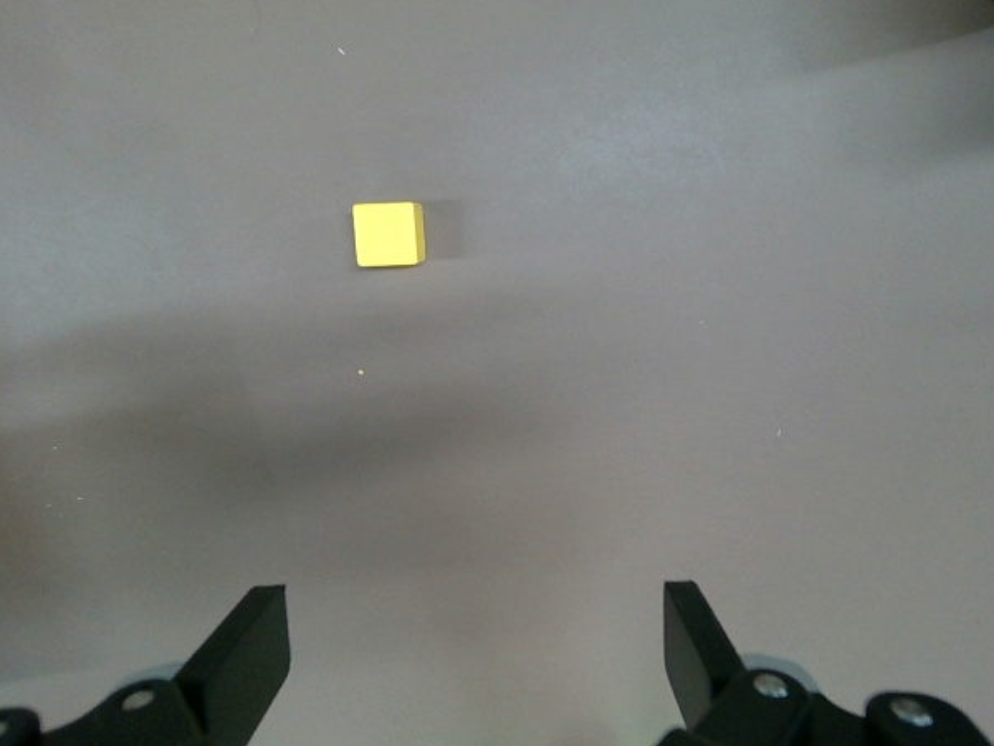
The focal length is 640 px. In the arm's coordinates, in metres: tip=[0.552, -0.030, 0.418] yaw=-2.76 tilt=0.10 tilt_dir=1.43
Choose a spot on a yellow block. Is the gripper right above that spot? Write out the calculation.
Yellow block: pixel (387, 227)
Where the gripper would land: (526, 331)
Gap right in the picture: about -0.107 m
Gap up in the picture: about 0.093 m
Picture right, in the arm's axes = (cos(yaw), sin(yaw)) = (cos(-2.76), sin(-2.76)) = (-0.928, -0.372)
Picture up, in the arm's axes = (-sin(yaw), cos(yaw)) = (0.372, -0.928)
Move = gap right * picture right + gap up * picture up = -0.107 * (-0.928, -0.372) + 0.093 * (0.372, -0.928) = (0.134, -0.047) m
New position = tip + move = (0.552, -0.030) + (0.134, -0.047) = (0.686, -0.077) m
Distance to move = sqrt(0.134^2 + (-0.047)^2) = 0.142 m
Lined up (within 0.02 m)? 0.142 >= 0.02, so no
